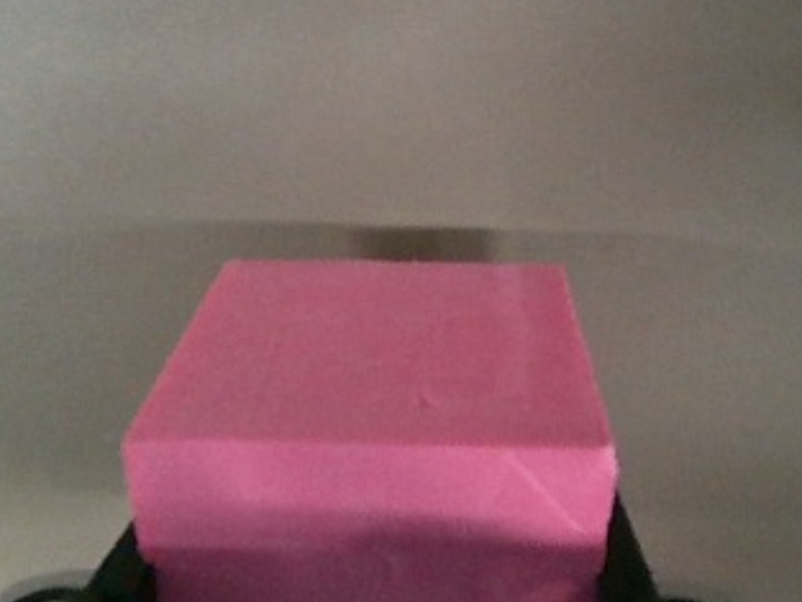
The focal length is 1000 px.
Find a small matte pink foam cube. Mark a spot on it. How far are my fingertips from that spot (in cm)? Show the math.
Where the fingertips would meet: at (388, 555), depth ~ 16.4 cm
Small matte pink foam cube: at (372, 452), depth ~ 12.0 cm
Forward = object depth - fingertip depth = 12.0 - 16.4 = -4.4 cm
Right of the fingertips ~ 0.1 cm
Down from the fingertips ~ -2.9 cm
Straight-line distance = sqrt(forward**2 + right**2 + down**2) = sqrt((-4.4)**2 + 0.1**2 + (-2.9)**2) = 5.3 cm
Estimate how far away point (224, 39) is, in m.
0.19
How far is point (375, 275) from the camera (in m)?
0.17
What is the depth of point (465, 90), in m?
0.19
